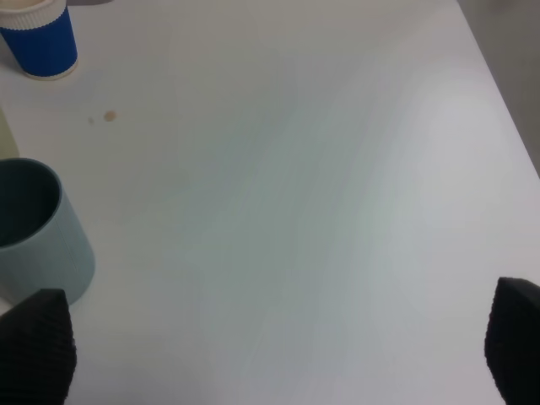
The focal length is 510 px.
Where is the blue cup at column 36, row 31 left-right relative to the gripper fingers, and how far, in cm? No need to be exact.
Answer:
About 21 cm to the left.
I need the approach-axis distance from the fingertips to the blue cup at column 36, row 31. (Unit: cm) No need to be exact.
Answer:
The blue cup at column 36, row 31 is 39 cm ahead.
